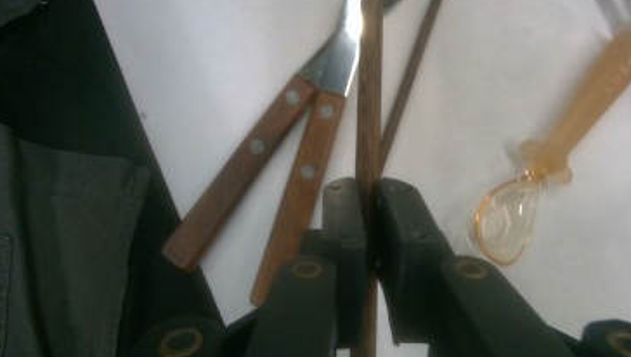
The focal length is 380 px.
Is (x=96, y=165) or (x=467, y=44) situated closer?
(x=467, y=44)

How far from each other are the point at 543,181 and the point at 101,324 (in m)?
0.252

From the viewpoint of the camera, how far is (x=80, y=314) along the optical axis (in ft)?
0.741

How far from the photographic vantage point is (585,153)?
0.567 ft

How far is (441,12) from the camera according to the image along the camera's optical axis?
0.179m

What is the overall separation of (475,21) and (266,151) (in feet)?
0.389

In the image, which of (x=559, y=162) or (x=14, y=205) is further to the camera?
(x=14, y=205)

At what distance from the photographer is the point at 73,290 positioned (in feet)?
0.744

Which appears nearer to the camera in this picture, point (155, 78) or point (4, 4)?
point (155, 78)

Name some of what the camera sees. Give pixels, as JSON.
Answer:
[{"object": "thin dark-brown wooden chopstick", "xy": [366, 78]}]

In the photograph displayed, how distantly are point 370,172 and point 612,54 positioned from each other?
152mm

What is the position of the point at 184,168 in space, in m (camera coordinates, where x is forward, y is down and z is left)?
(0.174, -0.004, 0.059)

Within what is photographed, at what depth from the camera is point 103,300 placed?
227mm

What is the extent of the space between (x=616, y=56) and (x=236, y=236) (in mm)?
189

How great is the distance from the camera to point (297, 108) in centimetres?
16.5

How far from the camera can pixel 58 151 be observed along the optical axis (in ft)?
0.793

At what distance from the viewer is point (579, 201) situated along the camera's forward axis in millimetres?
171

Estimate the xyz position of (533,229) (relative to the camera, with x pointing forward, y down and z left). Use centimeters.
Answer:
(17.0, 2.4, -10.2)
